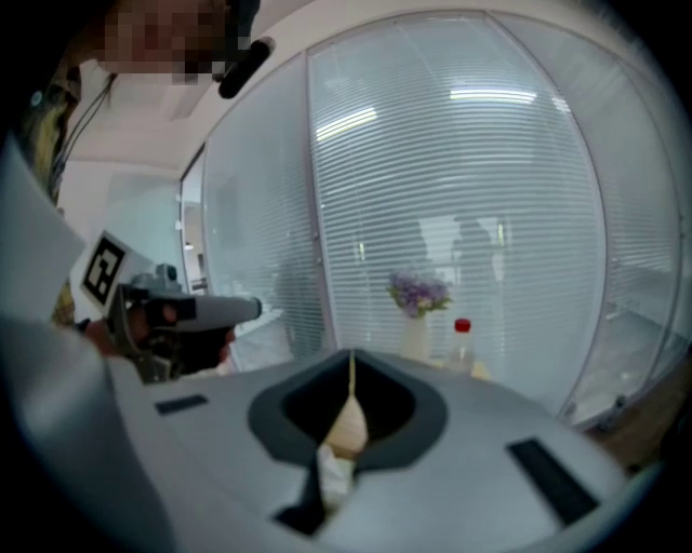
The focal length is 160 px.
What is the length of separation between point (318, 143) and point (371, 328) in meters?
0.77

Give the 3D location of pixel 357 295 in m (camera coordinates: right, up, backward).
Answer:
(0.032, -0.088, -0.581)

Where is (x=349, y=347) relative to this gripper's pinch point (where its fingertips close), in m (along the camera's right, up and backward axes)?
(0.012, -0.255, -0.515)

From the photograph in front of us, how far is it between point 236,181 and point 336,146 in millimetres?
682

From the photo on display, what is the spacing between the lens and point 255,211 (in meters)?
0.74

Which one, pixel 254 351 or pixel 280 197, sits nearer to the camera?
pixel 280 197

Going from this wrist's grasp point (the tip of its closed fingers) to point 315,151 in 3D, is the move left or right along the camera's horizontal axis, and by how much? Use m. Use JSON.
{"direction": "left", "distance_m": 0.130}

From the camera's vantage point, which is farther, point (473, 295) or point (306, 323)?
point (306, 323)

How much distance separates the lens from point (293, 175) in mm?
623

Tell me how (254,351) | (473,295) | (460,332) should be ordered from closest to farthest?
(460,332) < (473,295) < (254,351)

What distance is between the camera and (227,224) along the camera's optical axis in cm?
86.5

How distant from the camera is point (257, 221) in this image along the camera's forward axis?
0.74m

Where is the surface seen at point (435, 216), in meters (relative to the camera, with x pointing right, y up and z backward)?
(0.260, 0.164, -0.441)

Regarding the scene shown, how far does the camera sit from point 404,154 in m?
0.45

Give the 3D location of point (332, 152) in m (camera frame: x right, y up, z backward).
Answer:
(-0.062, 0.458, -0.545)

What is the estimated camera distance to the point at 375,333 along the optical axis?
1.867 ft

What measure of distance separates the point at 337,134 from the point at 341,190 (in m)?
0.24

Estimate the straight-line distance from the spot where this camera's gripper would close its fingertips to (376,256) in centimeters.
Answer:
45.1

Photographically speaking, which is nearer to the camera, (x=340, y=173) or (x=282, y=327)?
(x=340, y=173)

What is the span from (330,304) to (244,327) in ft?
2.44

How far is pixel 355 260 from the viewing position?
567 millimetres

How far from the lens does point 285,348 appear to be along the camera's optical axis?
79.8cm

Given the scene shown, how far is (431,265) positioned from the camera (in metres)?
0.47

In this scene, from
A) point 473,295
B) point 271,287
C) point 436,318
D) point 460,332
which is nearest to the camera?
point 460,332

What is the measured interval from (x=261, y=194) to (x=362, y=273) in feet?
2.11

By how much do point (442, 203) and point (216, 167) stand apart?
4.722 feet

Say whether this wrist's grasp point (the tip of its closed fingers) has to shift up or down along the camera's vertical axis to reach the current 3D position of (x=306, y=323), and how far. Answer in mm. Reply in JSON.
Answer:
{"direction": "down", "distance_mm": 183}
